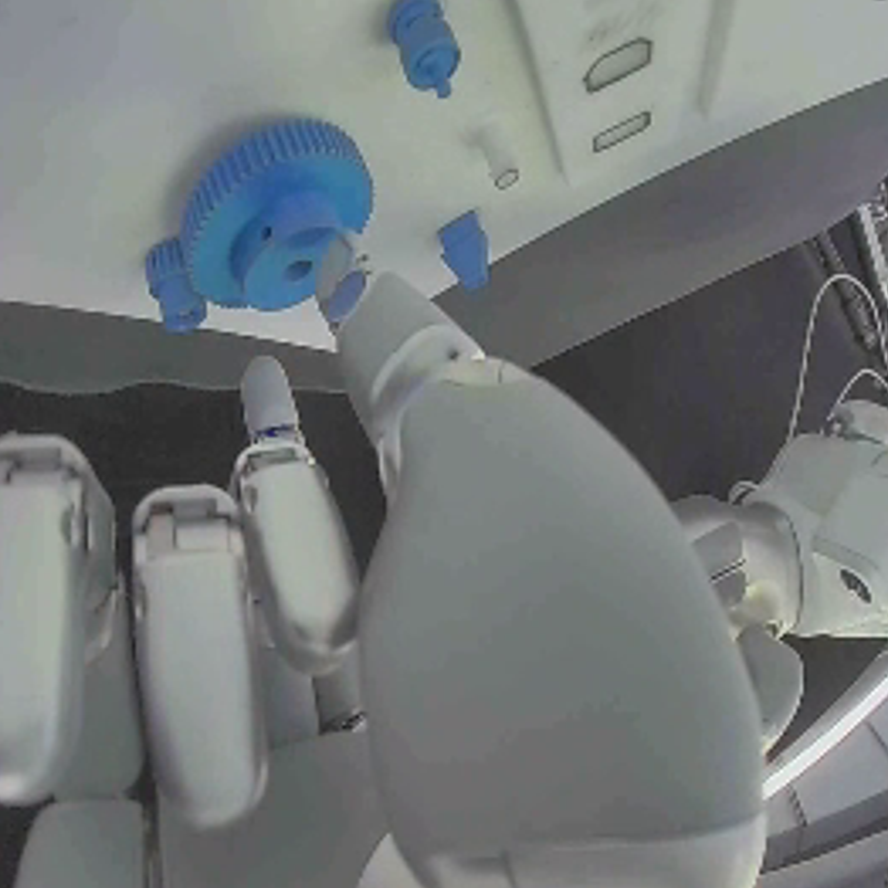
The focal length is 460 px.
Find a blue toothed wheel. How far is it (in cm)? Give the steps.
Pixel: (259, 222)
Edges: (208, 300), (336, 130)
Span in the image = √((336 - 208)² + (300 - 130)²) = 213 px
Real span ≈ 5.7 cm
Depth = focal length × real span / span in the image = 460 × 5.7 / 213 = 12.3 cm
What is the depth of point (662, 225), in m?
0.273
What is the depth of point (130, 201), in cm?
11.1
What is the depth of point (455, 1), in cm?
9.0
